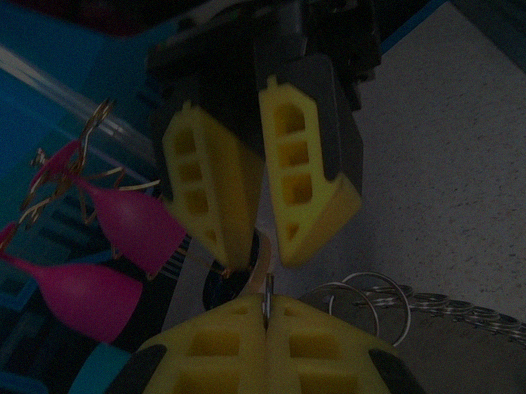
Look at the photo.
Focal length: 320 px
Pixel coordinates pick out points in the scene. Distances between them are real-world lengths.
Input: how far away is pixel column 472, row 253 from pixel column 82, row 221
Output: 68.6 cm
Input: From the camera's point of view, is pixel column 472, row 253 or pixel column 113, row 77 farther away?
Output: pixel column 113, row 77
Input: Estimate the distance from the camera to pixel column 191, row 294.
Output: 63.8 cm
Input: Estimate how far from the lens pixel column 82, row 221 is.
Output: 66.7 cm
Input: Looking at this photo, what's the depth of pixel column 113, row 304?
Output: 38.4 cm
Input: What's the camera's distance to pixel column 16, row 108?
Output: 68.1 cm
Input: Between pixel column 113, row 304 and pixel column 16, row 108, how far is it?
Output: 56.0 cm
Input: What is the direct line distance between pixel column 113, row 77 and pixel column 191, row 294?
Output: 51.4 cm
